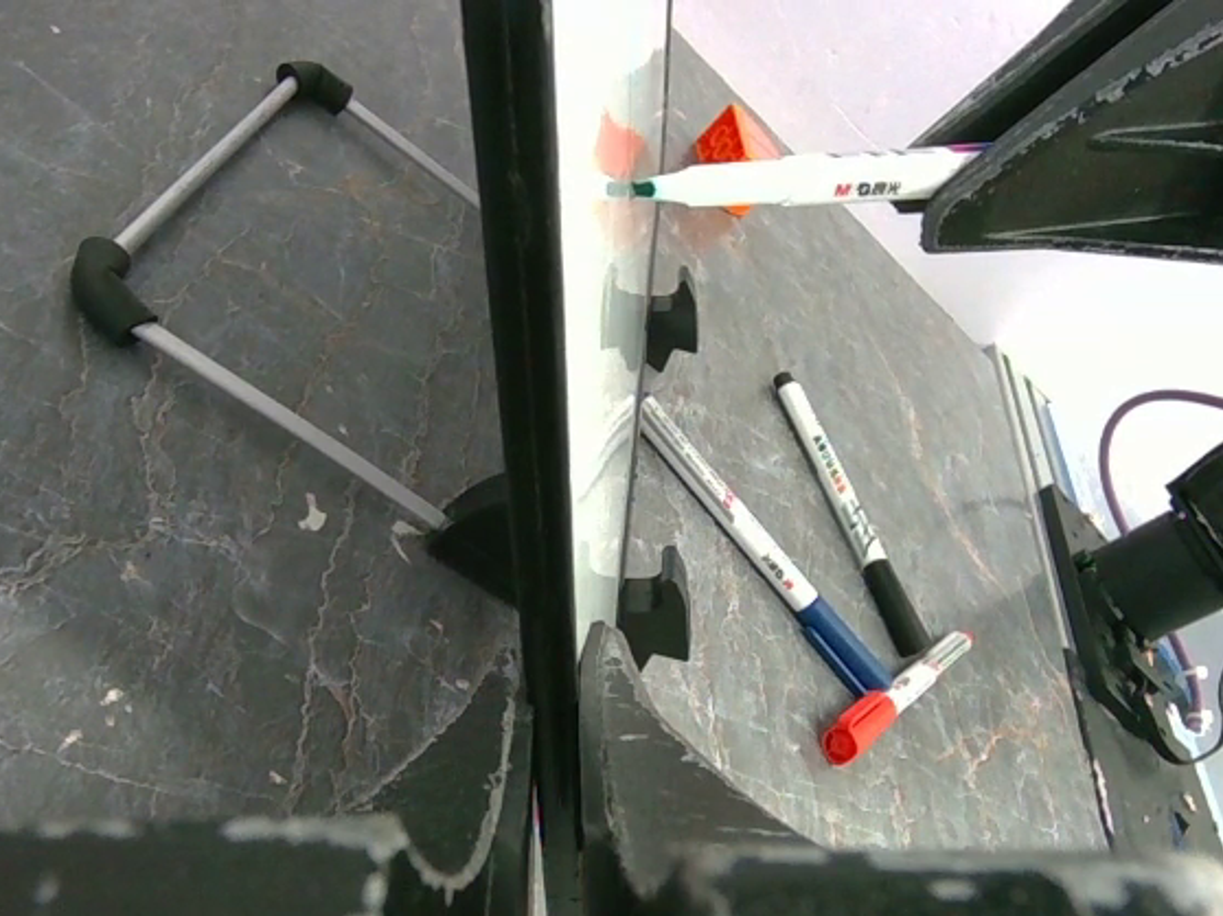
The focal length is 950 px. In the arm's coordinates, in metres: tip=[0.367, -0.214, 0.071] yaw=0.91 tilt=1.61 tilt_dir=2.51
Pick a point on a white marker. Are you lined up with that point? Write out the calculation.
White marker: pixel (805, 176)
Going straight down, the gripper lands at: (370, 803)
Offset right in the image ≈ 0.025 m
Offset up in the image ≈ 0.097 m
Image right, in the arm's axes = (cos(yaw), sin(yaw)) = (cos(0.91), sin(0.91)) = (0.614, 0.790)
Image up, in the arm's axes = (-sin(yaw), cos(yaw)) = (-0.790, 0.614)
Move = offset right × image right + offset up × image up = 0.025 × (0.614, 0.790) + 0.097 × (-0.790, 0.614) = (-0.061, 0.079) m
Goal = tip + move = (0.367, -0.214) + (-0.061, 0.079) = (0.306, -0.135) m
Length of the move = √((-0.061)² + 0.079²) = 0.100 m
Lined up (within 0.02 m)? 0.100 ≥ 0.02, so no
